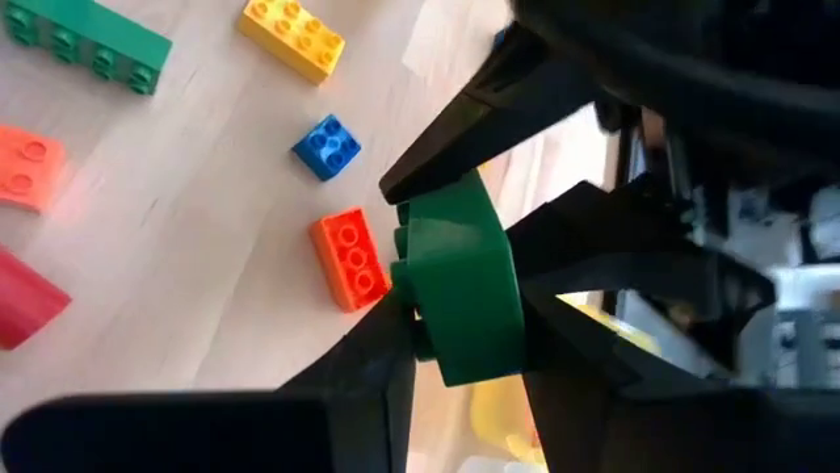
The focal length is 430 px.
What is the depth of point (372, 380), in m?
0.06
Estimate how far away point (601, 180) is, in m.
0.55
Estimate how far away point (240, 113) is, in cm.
27.1
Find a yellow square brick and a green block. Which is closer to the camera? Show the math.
Yellow square brick: at (276, 21), depth ≈ 27.4 cm
Green block: at (453, 276), depth ≈ 8.9 cm
Depths: 8.9 < 27.4
Answer: green block
